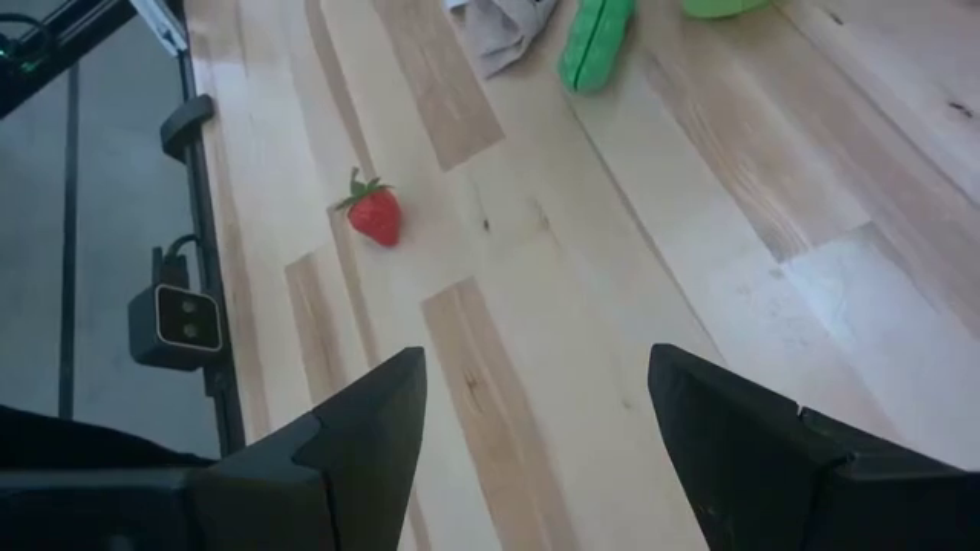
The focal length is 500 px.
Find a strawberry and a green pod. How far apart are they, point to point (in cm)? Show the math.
Strawberry: at (372, 215), depth ≈ 30.1 cm
Green pod: at (597, 31), depth ≈ 27.7 cm
Offset across the image ≈ 16.5 cm
Depth offset = 30.1 - 27.7 = 2.4 cm
Total distance = √(offset across the image² + depth offset²) = √(16.5² + 2.4²) = 16.7 cm
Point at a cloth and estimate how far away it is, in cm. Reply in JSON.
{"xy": [498, 40], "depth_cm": 32.1}
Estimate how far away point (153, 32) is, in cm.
51.4
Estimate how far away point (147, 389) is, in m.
1.531
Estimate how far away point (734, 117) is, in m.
0.263
